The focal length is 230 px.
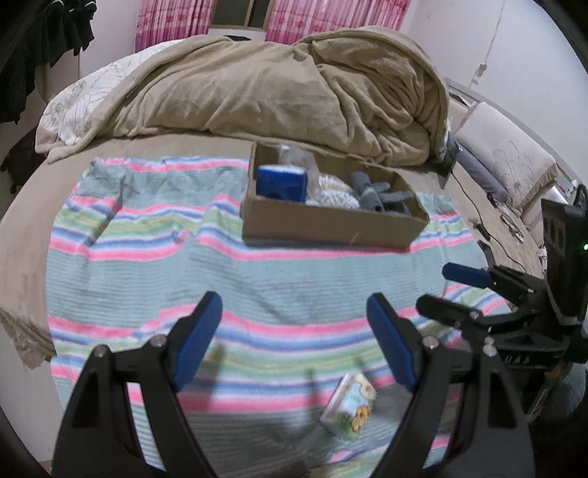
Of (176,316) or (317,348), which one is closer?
(176,316)

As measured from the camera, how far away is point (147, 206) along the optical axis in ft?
0.91

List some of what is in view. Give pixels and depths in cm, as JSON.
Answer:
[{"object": "blue packet", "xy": [281, 183], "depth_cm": 24.6}, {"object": "striped towel", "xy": [147, 257], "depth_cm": 22.8}, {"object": "small printed packet", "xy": [349, 405], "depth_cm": 16.1}, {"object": "beige blanket", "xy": [276, 96], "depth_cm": 43.0}, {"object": "cardboard box", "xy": [327, 224], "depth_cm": 26.5}]

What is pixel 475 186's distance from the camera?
2.779ft

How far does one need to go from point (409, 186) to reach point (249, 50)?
0.60 metres

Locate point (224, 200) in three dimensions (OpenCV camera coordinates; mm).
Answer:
(-90, -50, 289)

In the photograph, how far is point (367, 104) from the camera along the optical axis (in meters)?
0.47

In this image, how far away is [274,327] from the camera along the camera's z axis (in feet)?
0.71

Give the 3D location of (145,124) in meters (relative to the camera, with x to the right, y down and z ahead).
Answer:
(-0.335, -0.259, 0.387)

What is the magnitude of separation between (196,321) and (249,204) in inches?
6.25

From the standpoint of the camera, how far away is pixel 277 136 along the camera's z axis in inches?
19.39

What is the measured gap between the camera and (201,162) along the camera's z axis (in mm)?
327

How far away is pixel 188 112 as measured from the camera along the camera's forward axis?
0.41 meters

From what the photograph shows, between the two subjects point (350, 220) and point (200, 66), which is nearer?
point (350, 220)

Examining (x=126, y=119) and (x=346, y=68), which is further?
(x=346, y=68)

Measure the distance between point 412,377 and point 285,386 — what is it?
147mm

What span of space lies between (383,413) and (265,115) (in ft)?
1.84

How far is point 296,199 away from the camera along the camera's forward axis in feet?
0.83
